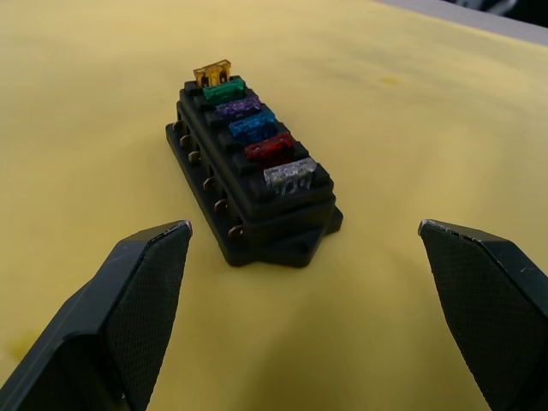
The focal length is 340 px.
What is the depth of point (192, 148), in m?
0.166
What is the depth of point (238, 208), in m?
0.124
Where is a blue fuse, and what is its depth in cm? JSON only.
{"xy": [250, 130], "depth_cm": 13.8}
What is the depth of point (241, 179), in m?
0.125
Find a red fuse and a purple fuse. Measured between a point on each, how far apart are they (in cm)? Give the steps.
Red fuse: at (272, 151), depth ~ 13.0 cm
Purple fuse: at (235, 110), depth ~ 14.9 cm
Offset in the image plane ~ 2.7 cm
Depth offset = 14.9 - 13.0 = 1.9 cm
Distance = sqrt(offset in the image plane**2 + depth offset**2) = sqrt(2.7**2 + 1.9**2) = 3.3 cm
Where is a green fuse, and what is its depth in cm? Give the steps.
Location: (227, 92)
Opposite edges: (205, 97), (244, 87)
Apparent size = sqrt((244 - 205)**2 + (97 - 87)**2) = 40 px
Real size ~ 2.0 cm
Depth = focal length * real size / apparent size = 340 * 2.0 / 40 = 17.0 cm
